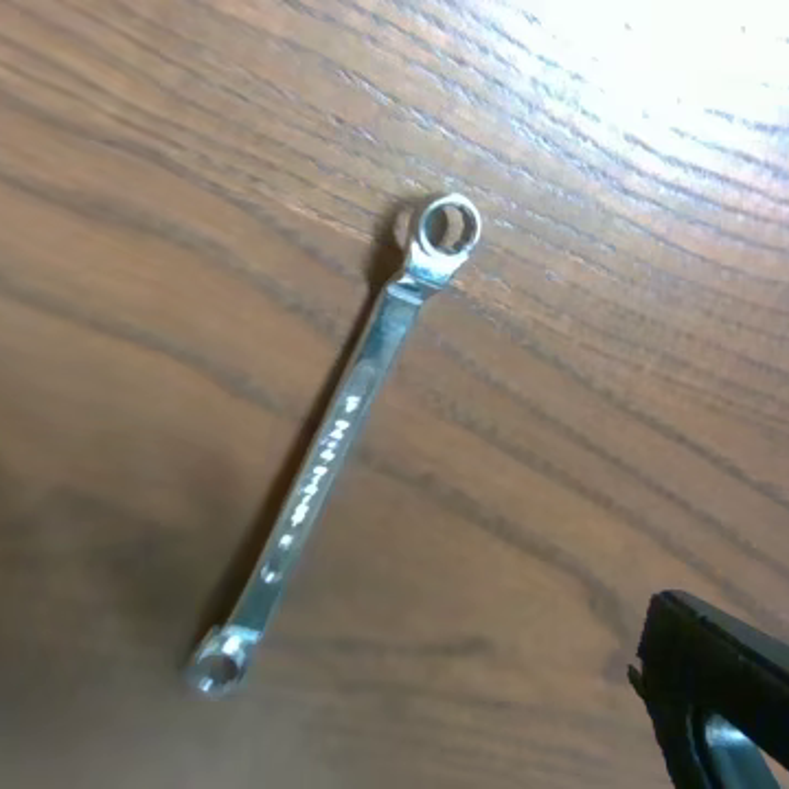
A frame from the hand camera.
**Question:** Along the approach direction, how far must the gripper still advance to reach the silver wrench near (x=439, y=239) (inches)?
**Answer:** 3.9 inches

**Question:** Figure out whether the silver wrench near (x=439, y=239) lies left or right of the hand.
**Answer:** right

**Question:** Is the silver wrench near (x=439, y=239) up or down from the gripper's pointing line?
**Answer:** up

